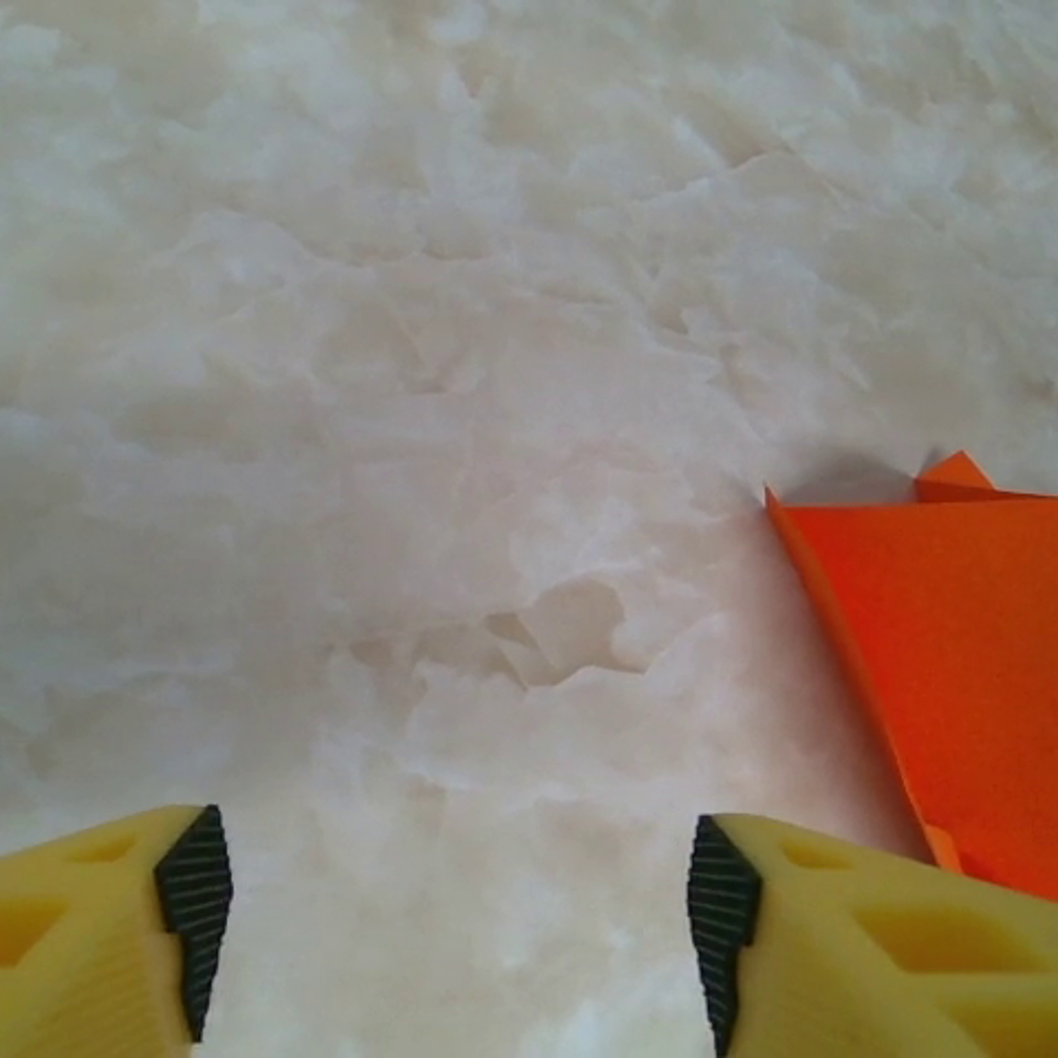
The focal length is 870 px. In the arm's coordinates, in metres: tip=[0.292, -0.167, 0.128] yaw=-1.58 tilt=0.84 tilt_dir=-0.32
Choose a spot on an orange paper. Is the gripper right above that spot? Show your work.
Orange paper: pixel (1028, 732)
Where the gripper would land: (296, 845)
Offset right in the image: about 0.172 m
Offset up in the image: about 0.027 m
Image right, in the arm's axes = (cos(yaw), sin(yaw)) = (cos(-1.58), sin(-1.58)) = (-0.009, -1.000)
Image up, in the arm's axes = (-sin(yaw), cos(yaw)) = (1.000, -0.009)
Move = offset right * image right + offset up * image up = 0.172 * (-0.009, -1.000) + 0.027 * (1.000, -0.009) = (0.025, -0.172) m
New position = tip + move = (0.292, -0.167) + (0.025, -0.172) = (0.317, -0.339) m
Distance to move = sqrt(0.025^2 + (-0.172)^2) = 0.174 m
Lined up (within 0.02 m)? 0.174 >= 0.02, so no
